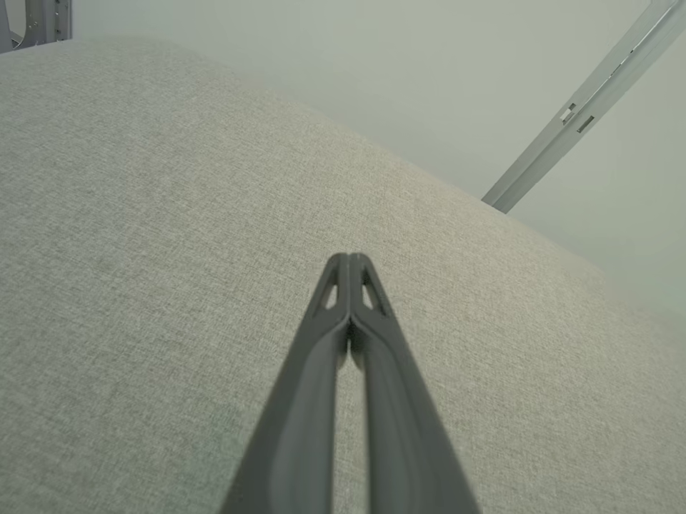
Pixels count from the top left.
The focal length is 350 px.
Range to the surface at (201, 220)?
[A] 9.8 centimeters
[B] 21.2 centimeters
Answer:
B
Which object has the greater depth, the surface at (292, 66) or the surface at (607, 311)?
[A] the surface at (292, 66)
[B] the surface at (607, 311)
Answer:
A
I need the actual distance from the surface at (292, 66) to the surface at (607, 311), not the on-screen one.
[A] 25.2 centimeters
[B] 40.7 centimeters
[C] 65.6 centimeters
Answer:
C
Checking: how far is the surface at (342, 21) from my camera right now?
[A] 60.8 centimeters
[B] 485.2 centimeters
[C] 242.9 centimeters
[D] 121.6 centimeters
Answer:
A
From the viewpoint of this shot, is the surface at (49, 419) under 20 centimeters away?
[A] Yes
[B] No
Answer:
A
